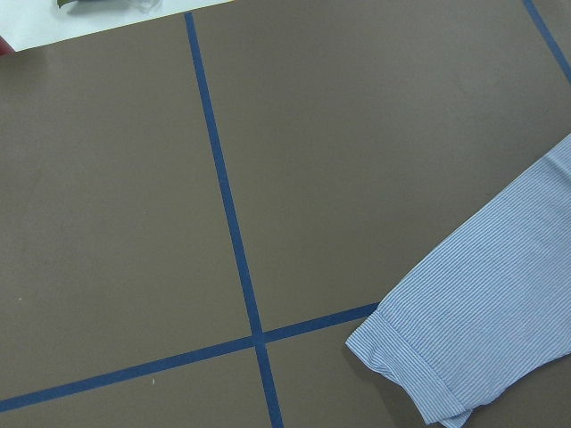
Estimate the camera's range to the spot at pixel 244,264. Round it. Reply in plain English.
Estimated at 16 inches.
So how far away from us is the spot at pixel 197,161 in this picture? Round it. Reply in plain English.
Approximately 18 inches.
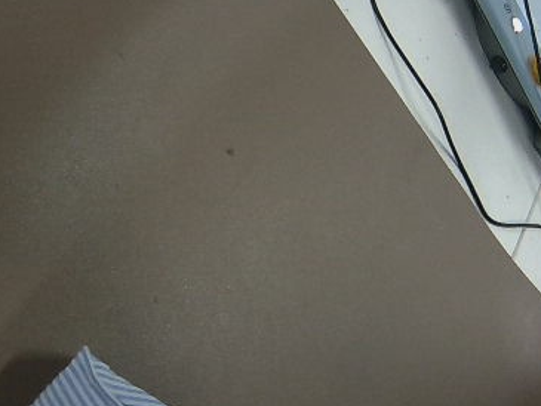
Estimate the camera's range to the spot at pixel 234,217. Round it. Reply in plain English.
Estimated at 11 inches.
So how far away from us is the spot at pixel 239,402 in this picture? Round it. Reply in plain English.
Approximately 10 inches.
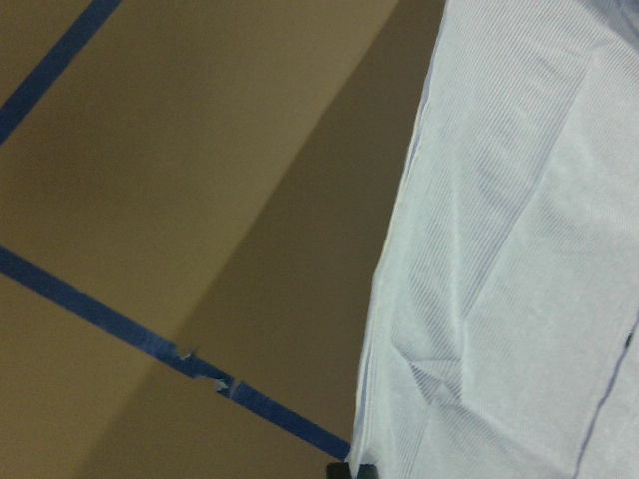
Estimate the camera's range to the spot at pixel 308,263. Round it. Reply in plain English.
Estimated at 10 inches.
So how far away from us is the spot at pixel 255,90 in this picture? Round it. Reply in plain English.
Approximately 10 inches.
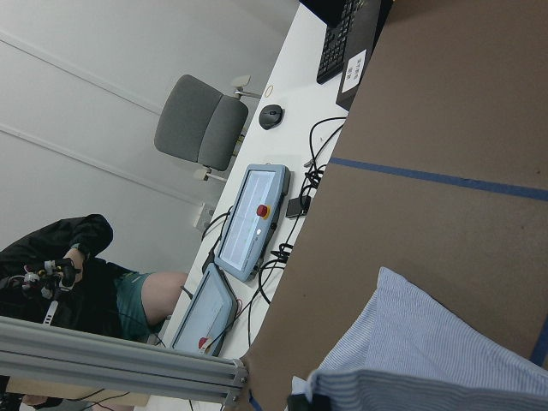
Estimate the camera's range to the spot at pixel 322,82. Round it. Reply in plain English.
Estimated at 40 inches.
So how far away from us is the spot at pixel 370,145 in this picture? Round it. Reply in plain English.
Approximately 24 inches.
